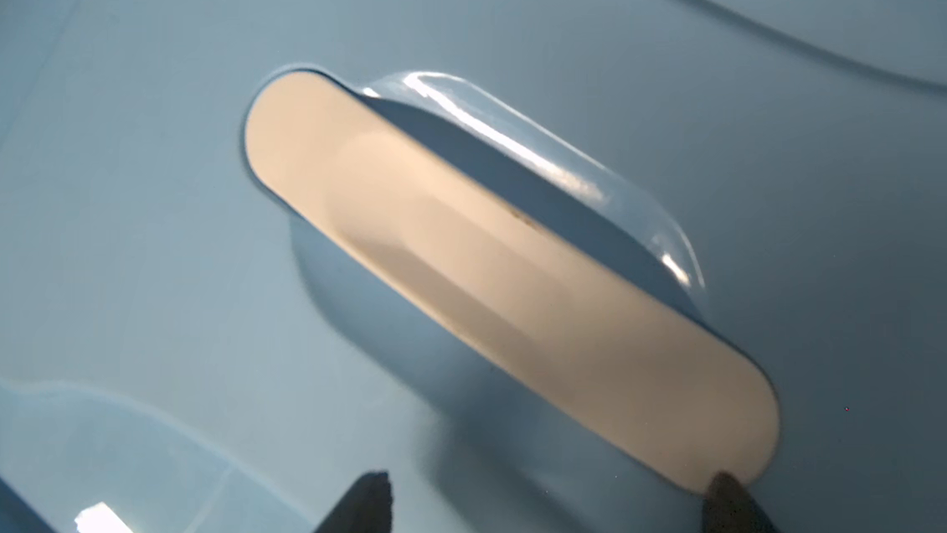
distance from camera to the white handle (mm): 98
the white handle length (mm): 113
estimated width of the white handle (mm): 24
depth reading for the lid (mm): 96
